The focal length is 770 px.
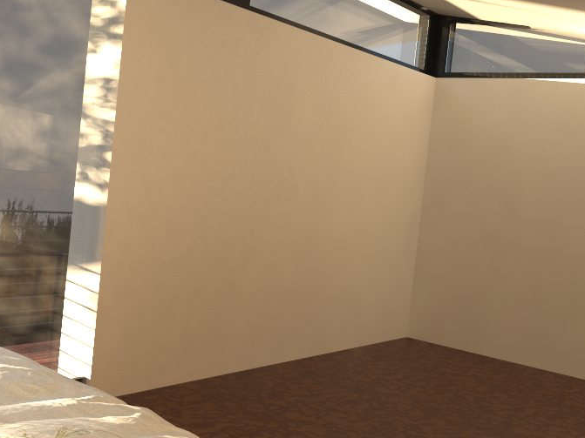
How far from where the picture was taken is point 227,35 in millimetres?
3960

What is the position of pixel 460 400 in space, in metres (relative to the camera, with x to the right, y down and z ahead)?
(0.92, 1.00, 4.25)

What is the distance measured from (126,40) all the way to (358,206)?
2.19 metres

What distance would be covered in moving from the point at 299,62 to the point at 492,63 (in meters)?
1.83

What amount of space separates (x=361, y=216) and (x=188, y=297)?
64.1 inches

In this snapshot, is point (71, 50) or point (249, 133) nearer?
point (71, 50)

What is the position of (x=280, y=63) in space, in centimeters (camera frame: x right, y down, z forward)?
(-7, -88, 433)

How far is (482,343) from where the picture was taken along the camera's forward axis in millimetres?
5520

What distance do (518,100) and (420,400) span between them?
237 centimetres

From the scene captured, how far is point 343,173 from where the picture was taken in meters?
4.95

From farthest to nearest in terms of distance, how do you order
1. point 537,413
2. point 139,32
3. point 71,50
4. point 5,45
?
point 537,413, point 139,32, point 71,50, point 5,45

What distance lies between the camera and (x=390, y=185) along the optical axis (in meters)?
5.44

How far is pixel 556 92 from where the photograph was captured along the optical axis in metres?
5.23

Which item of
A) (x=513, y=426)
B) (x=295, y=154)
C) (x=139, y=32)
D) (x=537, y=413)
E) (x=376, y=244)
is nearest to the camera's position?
(x=139, y=32)

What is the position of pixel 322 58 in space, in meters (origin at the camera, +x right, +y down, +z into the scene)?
(0.18, -0.97, 4.63)

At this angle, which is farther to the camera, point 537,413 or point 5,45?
point 537,413

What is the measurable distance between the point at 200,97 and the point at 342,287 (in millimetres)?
1812

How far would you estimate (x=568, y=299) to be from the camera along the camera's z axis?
5.16 m

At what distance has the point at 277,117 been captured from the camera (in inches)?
172

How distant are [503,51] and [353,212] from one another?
1679 mm

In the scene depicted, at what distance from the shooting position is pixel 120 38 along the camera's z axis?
11.3ft

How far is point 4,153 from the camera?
3084 mm

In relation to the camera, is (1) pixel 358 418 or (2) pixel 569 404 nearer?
(1) pixel 358 418
